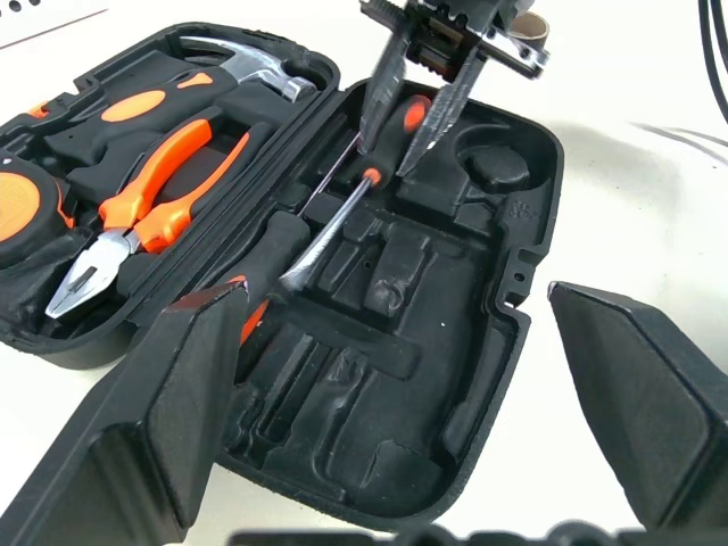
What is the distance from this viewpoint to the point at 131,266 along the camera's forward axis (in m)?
0.20

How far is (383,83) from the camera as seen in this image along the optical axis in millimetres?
233

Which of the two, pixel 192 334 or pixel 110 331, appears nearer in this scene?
pixel 192 334

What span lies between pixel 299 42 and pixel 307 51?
0.07 m

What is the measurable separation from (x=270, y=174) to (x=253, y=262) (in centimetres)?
5.6

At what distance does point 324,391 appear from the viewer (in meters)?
0.17

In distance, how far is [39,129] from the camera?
23.8 cm

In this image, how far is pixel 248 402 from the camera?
169 millimetres

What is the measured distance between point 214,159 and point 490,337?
17.2 centimetres

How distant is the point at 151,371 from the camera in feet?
0.21

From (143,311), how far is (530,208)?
190 mm

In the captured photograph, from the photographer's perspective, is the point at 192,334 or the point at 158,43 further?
the point at 158,43

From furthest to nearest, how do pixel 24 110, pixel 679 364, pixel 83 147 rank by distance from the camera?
pixel 24 110, pixel 83 147, pixel 679 364

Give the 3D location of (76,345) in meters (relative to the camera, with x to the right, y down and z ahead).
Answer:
(-0.112, 0.028, 0.174)

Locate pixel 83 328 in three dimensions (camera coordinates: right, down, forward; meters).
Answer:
(-0.120, 0.023, 0.190)

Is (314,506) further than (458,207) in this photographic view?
No

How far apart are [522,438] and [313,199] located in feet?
0.48

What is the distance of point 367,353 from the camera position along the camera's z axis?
189mm

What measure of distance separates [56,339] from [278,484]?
0.11 m

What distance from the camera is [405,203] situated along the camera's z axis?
24.1 cm

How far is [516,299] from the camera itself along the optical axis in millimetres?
198

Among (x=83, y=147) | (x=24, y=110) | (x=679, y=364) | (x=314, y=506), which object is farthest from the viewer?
(x=24, y=110)

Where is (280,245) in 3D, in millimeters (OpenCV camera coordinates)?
(-38, -14, 208)
